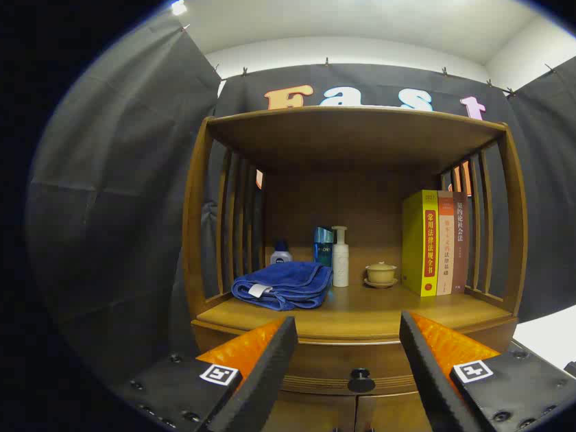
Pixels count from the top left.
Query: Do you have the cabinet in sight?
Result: Yep.
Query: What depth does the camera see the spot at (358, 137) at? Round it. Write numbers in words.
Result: Forty-three centimetres.
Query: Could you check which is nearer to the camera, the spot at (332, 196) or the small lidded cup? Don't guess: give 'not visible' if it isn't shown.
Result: The small lidded cup.
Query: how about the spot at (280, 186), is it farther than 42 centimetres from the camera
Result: Yep.
